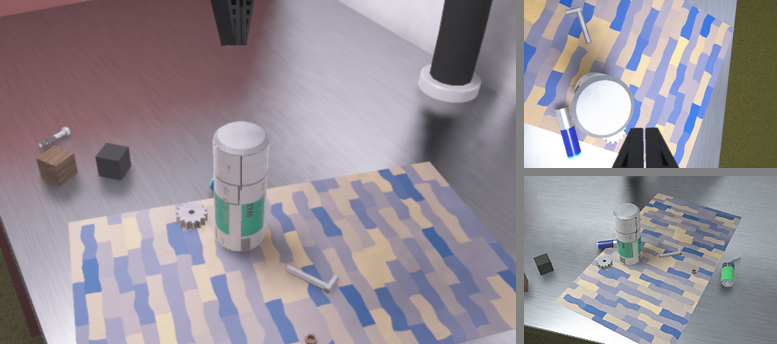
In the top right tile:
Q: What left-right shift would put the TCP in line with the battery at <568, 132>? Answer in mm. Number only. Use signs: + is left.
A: 95
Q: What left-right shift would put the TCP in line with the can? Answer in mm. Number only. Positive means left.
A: 35
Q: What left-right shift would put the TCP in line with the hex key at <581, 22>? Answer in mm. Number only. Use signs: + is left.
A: 84
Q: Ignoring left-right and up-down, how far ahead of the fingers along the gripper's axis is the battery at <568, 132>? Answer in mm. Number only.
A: 159
